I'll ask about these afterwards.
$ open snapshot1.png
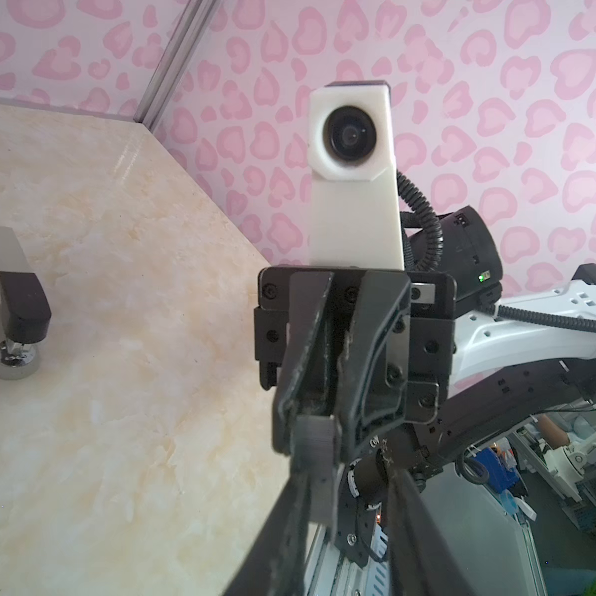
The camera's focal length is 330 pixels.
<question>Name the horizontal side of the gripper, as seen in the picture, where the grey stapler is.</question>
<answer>left</answer>
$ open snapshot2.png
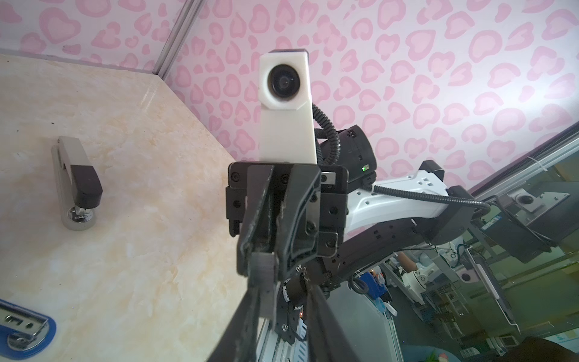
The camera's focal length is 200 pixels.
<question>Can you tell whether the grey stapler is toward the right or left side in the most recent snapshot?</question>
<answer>left</answer>
